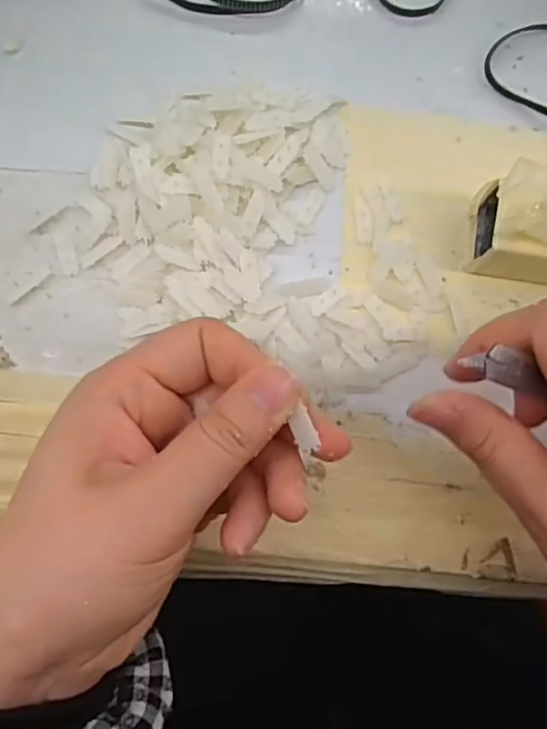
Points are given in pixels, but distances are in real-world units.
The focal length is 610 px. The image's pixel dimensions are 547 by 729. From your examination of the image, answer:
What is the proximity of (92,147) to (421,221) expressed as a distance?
0.475 ft

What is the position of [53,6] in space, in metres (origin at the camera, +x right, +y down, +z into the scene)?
(-0.098, -0.159, 0.270)

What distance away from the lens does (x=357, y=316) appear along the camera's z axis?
0.825 ft

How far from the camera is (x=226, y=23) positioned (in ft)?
0.892

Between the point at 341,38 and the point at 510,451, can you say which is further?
the point at 341,38

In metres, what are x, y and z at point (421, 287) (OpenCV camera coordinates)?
(0.063, -0.033, 0.255)

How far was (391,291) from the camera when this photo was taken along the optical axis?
0.834ft

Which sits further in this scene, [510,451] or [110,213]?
[110,213]

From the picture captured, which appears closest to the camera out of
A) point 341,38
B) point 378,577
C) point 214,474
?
point 214,474

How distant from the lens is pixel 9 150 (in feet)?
0.860

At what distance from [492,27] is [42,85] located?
0.671 ft

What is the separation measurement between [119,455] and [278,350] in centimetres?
8.9

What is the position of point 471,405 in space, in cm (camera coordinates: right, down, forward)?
(6.0, 1.3, 18.4)

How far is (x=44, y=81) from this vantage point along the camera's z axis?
266 mm

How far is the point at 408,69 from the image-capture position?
0.272 metres

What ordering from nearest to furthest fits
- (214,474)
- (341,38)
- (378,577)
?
(214,474) < (378,577) < (341,38)

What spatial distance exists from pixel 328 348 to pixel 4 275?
0.137 meters

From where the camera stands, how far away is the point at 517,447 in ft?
0.605

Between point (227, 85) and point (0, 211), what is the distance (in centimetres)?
11.1

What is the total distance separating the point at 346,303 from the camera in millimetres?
254

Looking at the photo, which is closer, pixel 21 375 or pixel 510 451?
pixel 510 451

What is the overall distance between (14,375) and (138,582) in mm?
123

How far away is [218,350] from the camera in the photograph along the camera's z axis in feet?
0.649
